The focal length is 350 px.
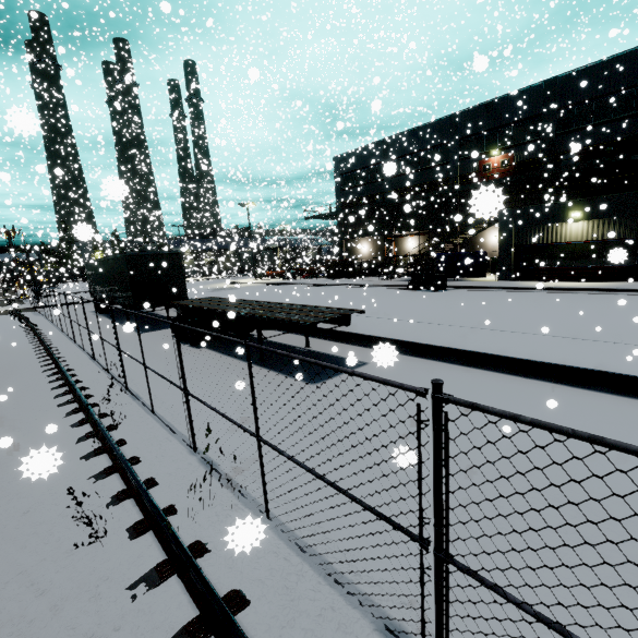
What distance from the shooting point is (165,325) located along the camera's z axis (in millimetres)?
19703

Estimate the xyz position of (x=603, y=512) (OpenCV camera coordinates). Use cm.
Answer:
(339, 230, 402)

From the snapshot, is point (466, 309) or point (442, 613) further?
point (466, 309)

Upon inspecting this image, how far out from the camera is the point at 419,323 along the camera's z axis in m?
13.0

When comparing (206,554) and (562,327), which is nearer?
(206,554)

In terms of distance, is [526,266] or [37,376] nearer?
[37,376]

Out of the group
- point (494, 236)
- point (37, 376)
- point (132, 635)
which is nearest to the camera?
point (132, 635)

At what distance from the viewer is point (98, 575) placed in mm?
3294

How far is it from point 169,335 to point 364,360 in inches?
416

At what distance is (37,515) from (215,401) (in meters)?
3.59

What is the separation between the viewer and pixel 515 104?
2930 centimetres

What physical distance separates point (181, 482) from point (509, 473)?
4522mm

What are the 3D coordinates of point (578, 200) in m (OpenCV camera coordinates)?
(15.55, -7.09, 20.60)

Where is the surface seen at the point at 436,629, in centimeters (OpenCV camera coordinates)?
(77, 201, 220)

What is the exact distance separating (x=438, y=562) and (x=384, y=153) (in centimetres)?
4291

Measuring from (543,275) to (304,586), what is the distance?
83.6ft

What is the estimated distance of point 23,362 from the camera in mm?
11805

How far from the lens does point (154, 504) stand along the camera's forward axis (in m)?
3.91

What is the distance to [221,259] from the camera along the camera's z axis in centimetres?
1285

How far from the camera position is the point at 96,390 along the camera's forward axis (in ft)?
27.5

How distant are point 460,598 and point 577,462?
3338 millimetres

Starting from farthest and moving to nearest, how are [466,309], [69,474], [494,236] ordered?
[494,236], [466,309], [69,474]

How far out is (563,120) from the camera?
1069 inches
